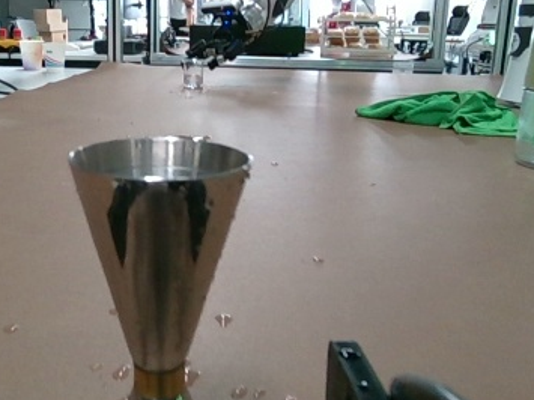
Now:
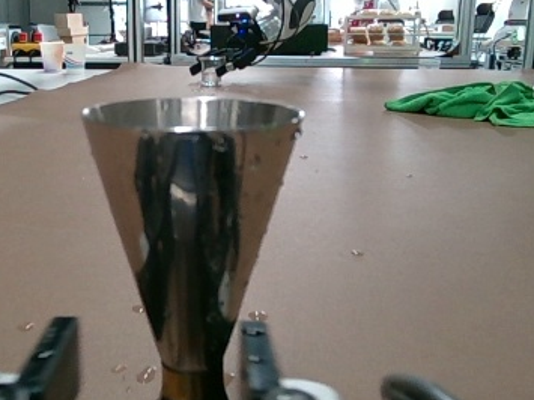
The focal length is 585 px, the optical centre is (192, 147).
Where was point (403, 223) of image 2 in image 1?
[363, 230]
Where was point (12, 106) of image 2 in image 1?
out of view
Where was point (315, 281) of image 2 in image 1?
[278, 286]
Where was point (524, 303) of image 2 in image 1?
[464, 307]
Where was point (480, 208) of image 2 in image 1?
[435, 216]
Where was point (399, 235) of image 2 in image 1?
[358, 242]
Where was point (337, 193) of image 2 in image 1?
[304, 200]
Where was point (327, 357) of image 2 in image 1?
[284, 356]
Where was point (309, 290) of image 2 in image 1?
[271, 295]
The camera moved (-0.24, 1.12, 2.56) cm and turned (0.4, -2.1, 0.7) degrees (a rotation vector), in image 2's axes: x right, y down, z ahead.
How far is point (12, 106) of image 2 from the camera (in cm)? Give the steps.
Same point in image 1: out of view, so can't triangulate
Depth: about 96.3 cm
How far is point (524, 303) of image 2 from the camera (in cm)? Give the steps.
Same point in image 1: (464, 307)
Lens distortion: small
Without the rotation = (464, 307) rotated by (-0.4, 2.1, -0.7) degrees = (493, 311)
Shift in x = 493 - 524 = -31 px
Pixels from centre = 493 - 192 = 301 px
Depth = (focal length * move right - pixels from centre * move ahead) / shift = (585 * (-0.24) - 301 * 2.56) / (-31) = (-140.4 - 770.56) / (-31) = -910.96 / (-31) = 29.4 cm
